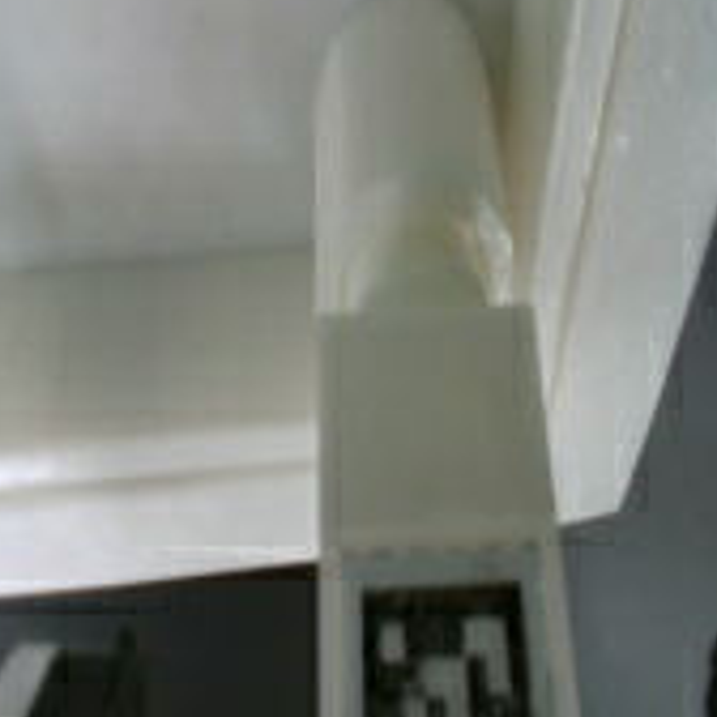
> Of the spot at (642, 672) and the spot at (91, 215), which lies nearer to the camera? Answer in a sentence.
Looking at the spot at (642, 672) and the spot at (91, 215), the camera sits closer to the spot at (91, 215).
> I'd like the distance from the camera to the white rimmed tabletop at (155, 121). In inches, please. Answer in a sentence.
Along the camera's viewing axis, the white rimmed tabletop at (155, 121) is 5.0 inches out.
> need distance the spot at (194, 463) to the white rimmed tabletop at (155, 121)
In inches, please. Answer in a sentence.
The vector from the spot at (194, 463) to the white rimmed tabletop at (155, 121) has a length of 1.5 inches.
